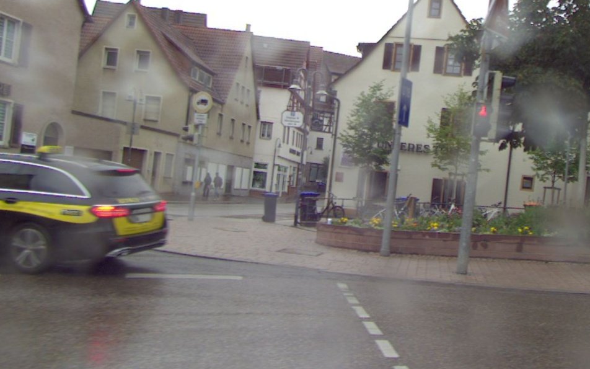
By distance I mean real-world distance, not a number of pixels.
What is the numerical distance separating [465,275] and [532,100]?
20.9 feet

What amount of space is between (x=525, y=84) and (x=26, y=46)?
20494 mm

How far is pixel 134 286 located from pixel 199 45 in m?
11.3

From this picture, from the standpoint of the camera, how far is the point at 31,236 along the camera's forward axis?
7856 mm

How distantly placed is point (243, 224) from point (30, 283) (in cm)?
943

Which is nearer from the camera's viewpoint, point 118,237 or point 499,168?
point 118,237

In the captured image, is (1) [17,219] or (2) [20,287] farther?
(1) [17,219]

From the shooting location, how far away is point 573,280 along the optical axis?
370 inches

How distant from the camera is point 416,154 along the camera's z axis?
2936 centimetres

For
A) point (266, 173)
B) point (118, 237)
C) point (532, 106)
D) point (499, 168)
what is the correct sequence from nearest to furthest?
1. point (118, 237)
2. point (532, 106)
3. point (499, 168)
4. point (266, 173)

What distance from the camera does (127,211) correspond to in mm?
7564

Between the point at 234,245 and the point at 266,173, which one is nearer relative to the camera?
the point at 234,245

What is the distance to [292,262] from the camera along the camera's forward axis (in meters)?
9.83

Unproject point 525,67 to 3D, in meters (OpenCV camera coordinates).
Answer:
(5.26, -2.56, 13.61)

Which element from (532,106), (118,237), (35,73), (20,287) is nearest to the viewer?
(20,287)

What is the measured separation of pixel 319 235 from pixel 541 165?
50.0ft

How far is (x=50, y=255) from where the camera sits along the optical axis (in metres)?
7.67

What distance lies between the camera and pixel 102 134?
3099 cm

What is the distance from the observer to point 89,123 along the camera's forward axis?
2994cm

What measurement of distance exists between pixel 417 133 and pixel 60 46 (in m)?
16.7

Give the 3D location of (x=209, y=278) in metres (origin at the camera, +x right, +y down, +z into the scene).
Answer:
(-1.07, 1.14, 7.86)

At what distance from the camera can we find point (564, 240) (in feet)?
38.2

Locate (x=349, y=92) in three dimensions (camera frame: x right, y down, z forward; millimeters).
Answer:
(2777, -4411, 30401)
